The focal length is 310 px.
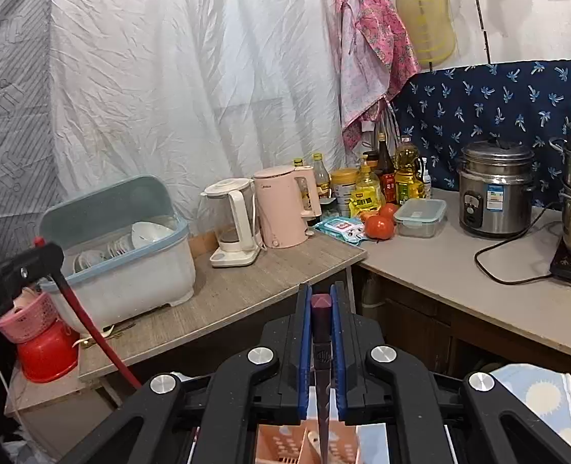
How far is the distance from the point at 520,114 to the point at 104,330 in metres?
1.40

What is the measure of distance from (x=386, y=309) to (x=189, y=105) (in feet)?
3.03

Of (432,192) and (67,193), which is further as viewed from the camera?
(432,192)

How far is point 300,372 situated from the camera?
0.244 ft

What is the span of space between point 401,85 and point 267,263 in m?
0.93

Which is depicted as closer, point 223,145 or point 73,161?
point 73,161

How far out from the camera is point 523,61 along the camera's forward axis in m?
0.69

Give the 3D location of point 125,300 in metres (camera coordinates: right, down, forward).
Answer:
(-0.381, 0.165, 0.670)

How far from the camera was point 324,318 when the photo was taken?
10.5 cm

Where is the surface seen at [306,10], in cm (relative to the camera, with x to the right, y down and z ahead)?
(5.7, -84.2, 99.0)

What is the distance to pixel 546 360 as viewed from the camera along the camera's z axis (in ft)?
1.52

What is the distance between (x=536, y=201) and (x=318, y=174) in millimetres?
843

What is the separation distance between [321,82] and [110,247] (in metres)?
0.93

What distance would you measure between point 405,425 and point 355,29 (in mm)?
1352

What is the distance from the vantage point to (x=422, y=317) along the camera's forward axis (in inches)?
34.73

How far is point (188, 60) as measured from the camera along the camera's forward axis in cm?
82.1

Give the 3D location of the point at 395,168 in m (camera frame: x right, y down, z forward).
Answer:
(0.401, -0.231, 1.091)

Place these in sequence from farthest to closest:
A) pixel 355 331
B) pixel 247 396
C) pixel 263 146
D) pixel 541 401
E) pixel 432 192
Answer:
pixel 432 192
pixel 263 146
pixel 541 401
pixel 355 331
pixel 247 396

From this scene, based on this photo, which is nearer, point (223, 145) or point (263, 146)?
point (223, 145)

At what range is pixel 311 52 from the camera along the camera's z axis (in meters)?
1.05

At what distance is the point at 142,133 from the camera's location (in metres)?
0.83

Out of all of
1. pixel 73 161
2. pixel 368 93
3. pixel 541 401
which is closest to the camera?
pixel 541 401

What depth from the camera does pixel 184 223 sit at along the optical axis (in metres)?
0.76
